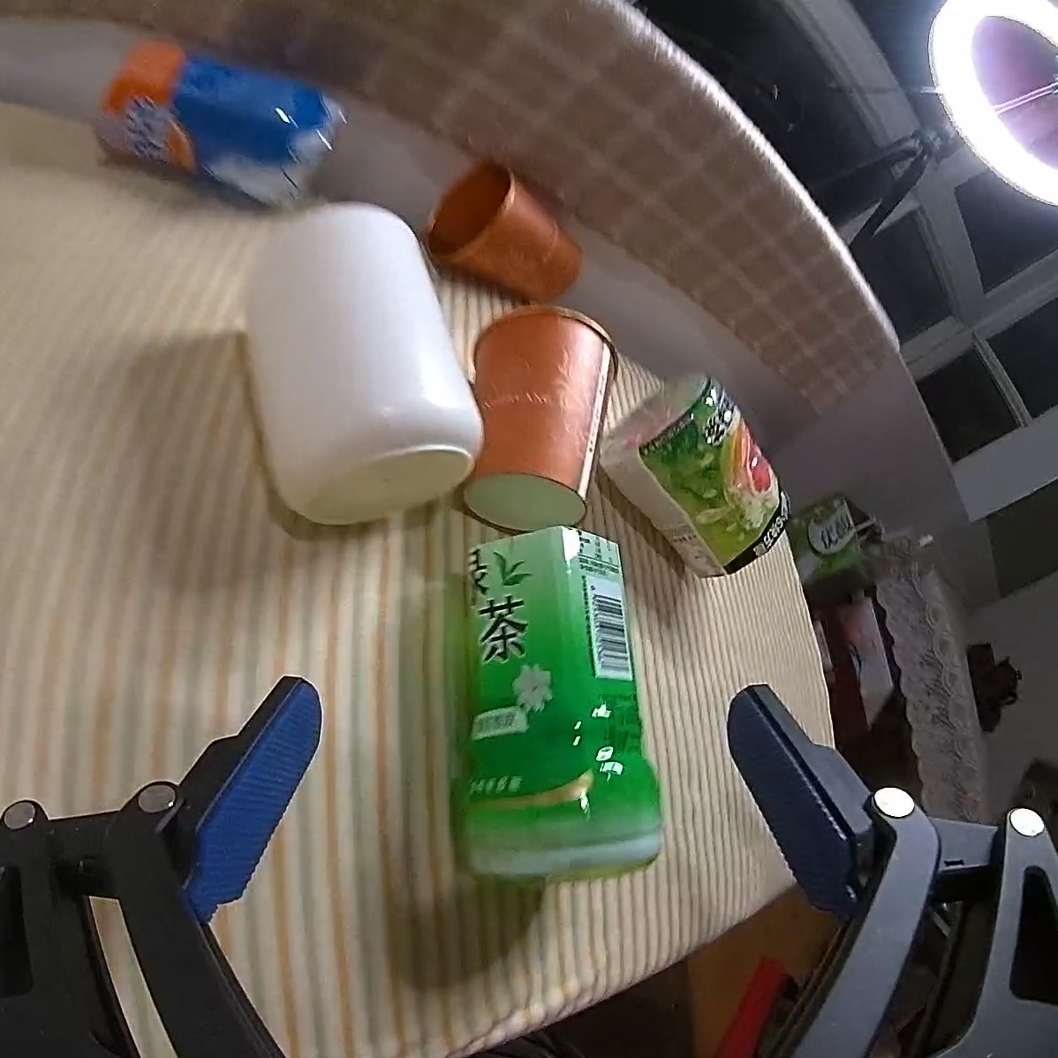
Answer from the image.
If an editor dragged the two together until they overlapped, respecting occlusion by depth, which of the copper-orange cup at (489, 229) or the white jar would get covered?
the copper-orange cup
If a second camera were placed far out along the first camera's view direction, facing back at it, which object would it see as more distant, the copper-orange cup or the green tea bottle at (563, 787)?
the green tea bottle
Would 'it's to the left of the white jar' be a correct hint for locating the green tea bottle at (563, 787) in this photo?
no
